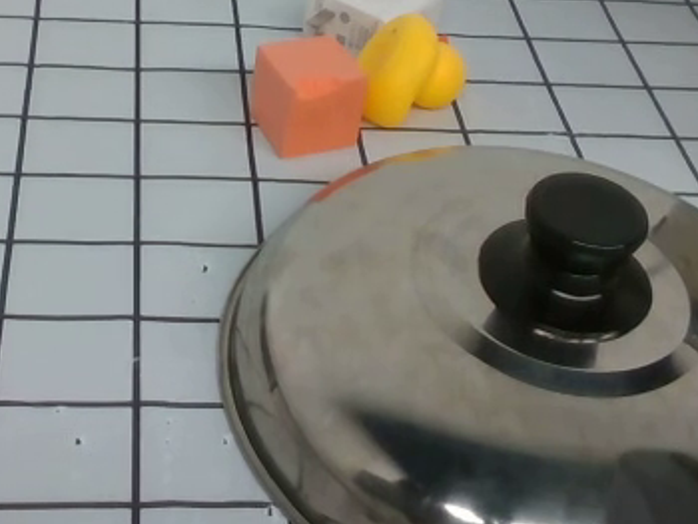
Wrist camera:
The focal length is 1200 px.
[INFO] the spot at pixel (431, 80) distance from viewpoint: 0.531 m
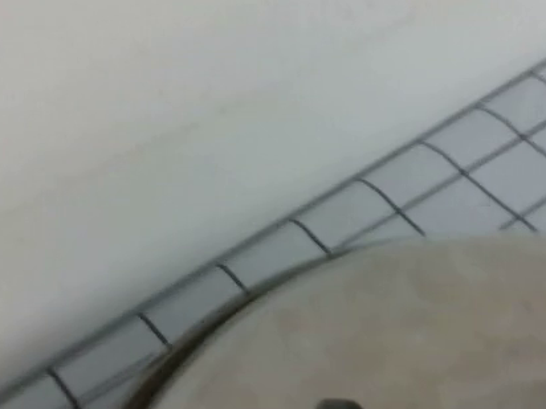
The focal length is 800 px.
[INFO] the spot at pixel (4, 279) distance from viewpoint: 0.339 m
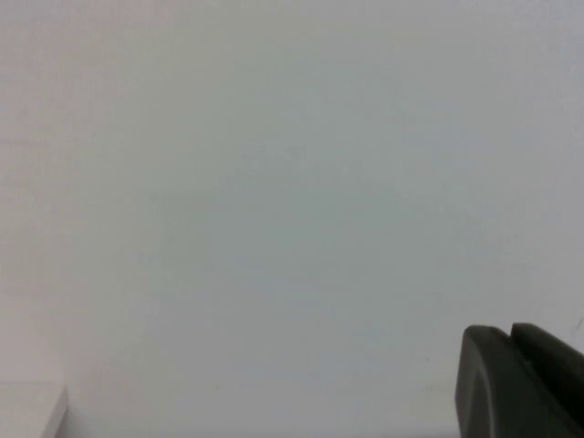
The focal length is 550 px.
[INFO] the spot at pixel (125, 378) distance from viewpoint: 0.643 m
